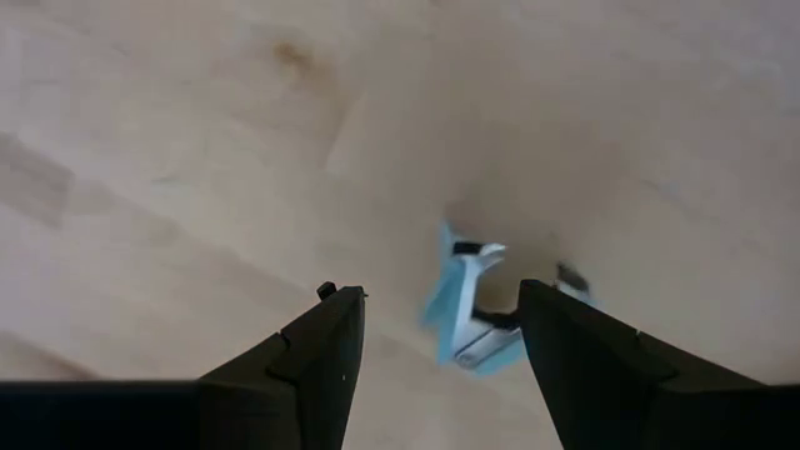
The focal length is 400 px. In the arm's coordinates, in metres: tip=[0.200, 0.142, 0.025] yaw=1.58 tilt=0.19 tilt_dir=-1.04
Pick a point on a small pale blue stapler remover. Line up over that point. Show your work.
Small pale blue stapler remover: pixel (469, 311)
Spot straight below the gripper: (447, 247)
Error right in the image ~ 0.009 m
Error up in the image ~ -0.019 m
Image right, in the arm's axes = (cos(yaw), sin(yaw)) = (cos(1.58), sin(1.58)) = (-0.009, 1.000)
Image up, in the arm's axes = (-sin(yaw), cos(yaw)) = (-1.000, -0.009)
Move = error right * image right + error up * image up = 0.009 * (-0.009, 1.000) + (-0.019) * (-1.000, -0.009) = (0.019, 0.009) m
Goal = tip + move = (0.200, 0.142) + (0.019, 0.009) = (0.219, 0.151) m
Distance to move = sqrt(0.019**2 + 0.009**2) = 0.021 m
Already lined up (within 0.02 m)? 0.021 >= 0.02, so no
